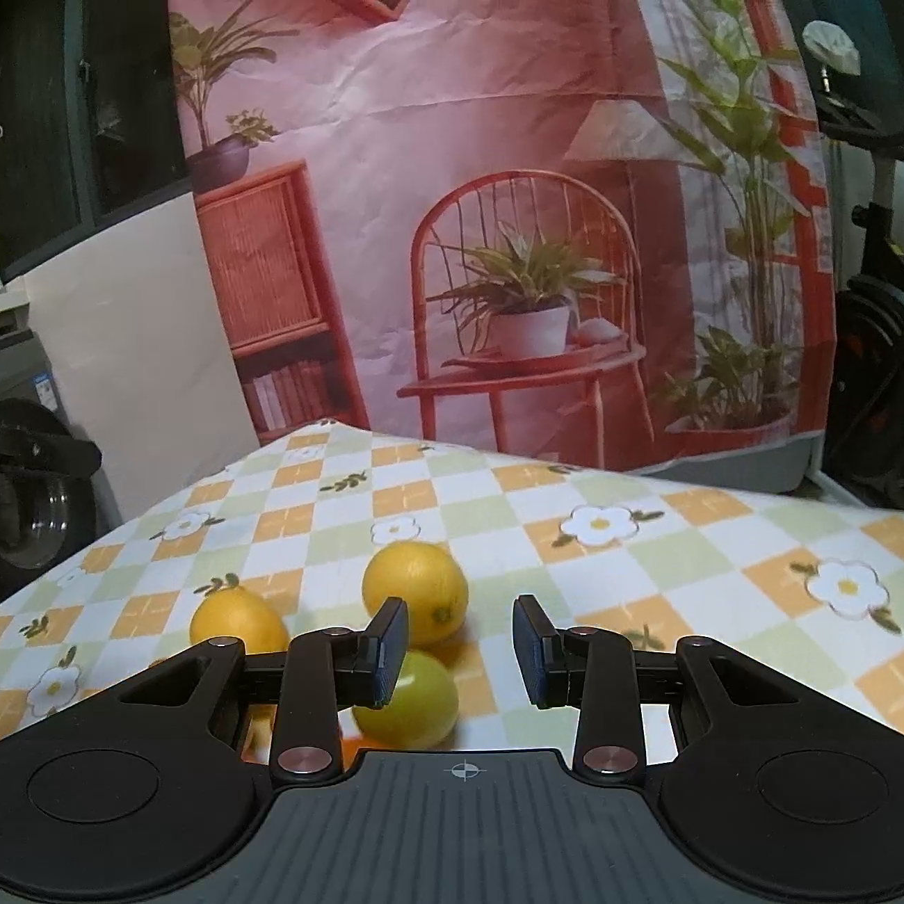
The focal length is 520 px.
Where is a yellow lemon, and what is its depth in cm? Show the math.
Position in the image: (418, 572)
Edge pixels: (374, 555), (461, 624)
Size in pixels = √((461 - 374)² + (624 - 555)²) = 111 px
True size ≈ 6.1 cm
Distance from the camera = focal length · true size / size in pixels = 520 · 6.1 / 111 = 28.6 cm
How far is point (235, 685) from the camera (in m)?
0.081
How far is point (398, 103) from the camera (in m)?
0.691
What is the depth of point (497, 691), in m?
0.246
